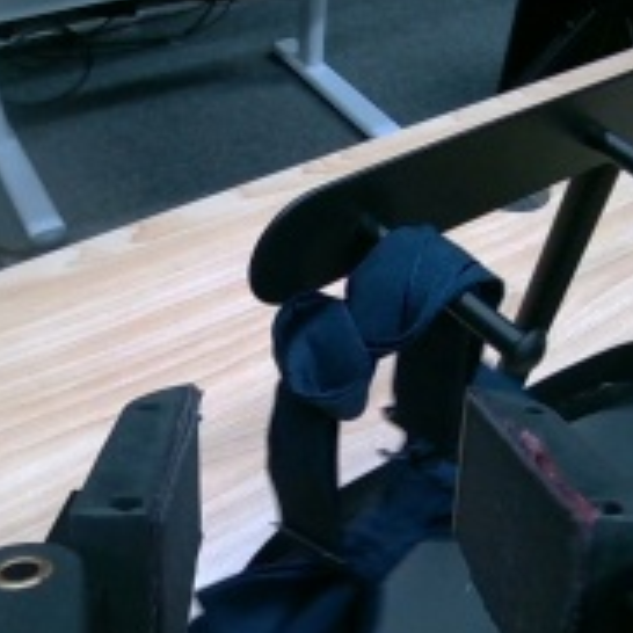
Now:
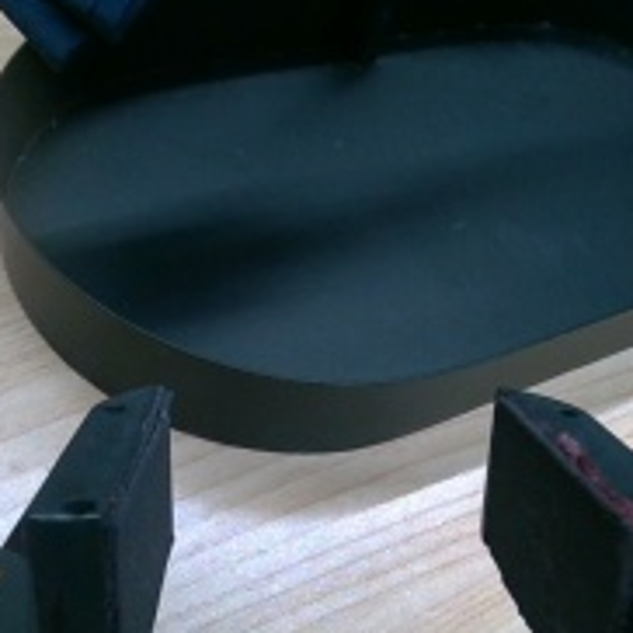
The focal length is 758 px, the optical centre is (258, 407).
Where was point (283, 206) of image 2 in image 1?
out of view
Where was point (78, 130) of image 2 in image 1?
hidden
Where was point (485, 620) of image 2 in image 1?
out of view
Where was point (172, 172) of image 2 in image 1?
out of view
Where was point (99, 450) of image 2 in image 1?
on the gripper
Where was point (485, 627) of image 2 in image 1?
out of view
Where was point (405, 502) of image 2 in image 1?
out of view
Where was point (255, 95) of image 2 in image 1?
hidden
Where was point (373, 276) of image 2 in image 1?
out of view
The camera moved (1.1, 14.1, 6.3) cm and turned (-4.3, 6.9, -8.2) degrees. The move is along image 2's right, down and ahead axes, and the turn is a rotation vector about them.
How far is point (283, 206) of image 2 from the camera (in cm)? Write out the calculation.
Match in image 1: out of view, so can't triangulate
Estimated depth ≈ 22.4 cm
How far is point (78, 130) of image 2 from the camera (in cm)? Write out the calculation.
Match in image 1: hidden, so can't triangulate
Estimated depth ≈ 22.6 cm
